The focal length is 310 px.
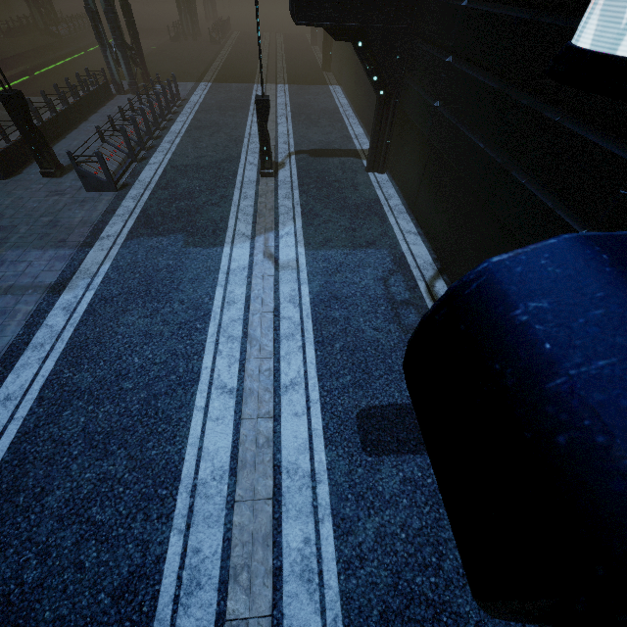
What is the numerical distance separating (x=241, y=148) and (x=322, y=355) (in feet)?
36.7

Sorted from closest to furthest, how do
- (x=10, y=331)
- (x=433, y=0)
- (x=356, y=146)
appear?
(x=10, y=331) < (x=433, y=0) < (x=356, y=146)

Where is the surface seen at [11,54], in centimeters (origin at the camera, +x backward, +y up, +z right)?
(-2461, 2034, -2372)

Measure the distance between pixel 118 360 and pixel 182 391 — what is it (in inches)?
62.2

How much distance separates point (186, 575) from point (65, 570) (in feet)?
5.10

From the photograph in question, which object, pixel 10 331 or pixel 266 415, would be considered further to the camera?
pixel 10 331

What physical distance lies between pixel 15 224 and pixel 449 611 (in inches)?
519

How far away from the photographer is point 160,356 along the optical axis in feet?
20.5

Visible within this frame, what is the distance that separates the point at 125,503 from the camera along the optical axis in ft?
14.9

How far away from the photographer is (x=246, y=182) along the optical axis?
11406 millimetres

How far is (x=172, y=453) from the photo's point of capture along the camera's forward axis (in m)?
5.03

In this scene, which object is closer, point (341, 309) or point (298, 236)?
point (341, 309)

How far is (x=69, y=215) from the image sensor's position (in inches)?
376

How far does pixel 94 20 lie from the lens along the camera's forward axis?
15891mm

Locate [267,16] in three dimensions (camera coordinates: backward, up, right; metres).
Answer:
(-50.91, 48.28, -7.40)

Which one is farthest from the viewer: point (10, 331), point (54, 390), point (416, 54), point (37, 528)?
point (416, 54)

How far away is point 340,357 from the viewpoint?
6.39m

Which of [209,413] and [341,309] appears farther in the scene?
[341,309]

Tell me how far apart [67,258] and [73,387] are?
4.25 m

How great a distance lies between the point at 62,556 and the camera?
13.5ft

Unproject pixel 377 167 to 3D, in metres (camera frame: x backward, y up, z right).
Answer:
(-12.22, 5.71, 2.50)

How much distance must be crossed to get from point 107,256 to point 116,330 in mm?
2816

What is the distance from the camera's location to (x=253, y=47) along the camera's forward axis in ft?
100
